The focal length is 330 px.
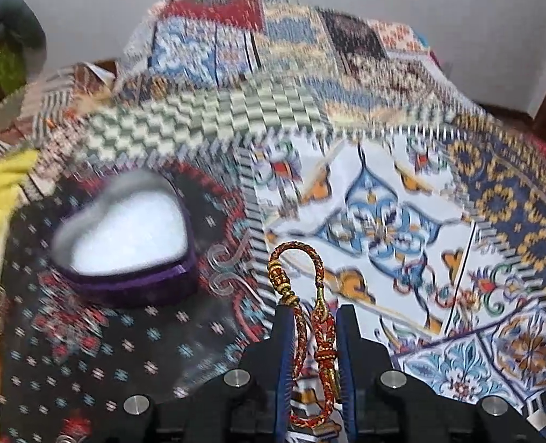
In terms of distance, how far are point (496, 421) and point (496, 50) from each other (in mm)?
2169

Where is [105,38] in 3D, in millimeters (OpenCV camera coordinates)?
(-823, -861, 1249)

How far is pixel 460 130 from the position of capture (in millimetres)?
331

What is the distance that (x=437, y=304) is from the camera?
0.201m

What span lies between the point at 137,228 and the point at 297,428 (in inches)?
6.15

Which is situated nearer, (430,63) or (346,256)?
(346,256)

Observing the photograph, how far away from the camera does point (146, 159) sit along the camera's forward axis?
11.26 inches

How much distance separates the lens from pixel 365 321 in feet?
0.636

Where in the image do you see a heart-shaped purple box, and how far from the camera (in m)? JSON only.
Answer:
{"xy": [128, 236], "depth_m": 0.203}

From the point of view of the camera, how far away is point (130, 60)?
21.20 inches

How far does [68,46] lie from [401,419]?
180.2 centimetres

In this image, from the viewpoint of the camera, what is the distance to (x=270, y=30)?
659 mm

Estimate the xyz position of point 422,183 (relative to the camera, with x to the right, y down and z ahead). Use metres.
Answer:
(0.136, -0.037, 0.282)

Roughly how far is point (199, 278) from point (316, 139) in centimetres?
16.1

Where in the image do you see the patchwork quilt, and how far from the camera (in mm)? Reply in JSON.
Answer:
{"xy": [504, 188], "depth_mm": 260}

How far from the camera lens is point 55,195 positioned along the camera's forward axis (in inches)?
9.89

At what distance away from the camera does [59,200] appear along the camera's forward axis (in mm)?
246

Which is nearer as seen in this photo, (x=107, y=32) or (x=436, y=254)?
(x=436, y=254)
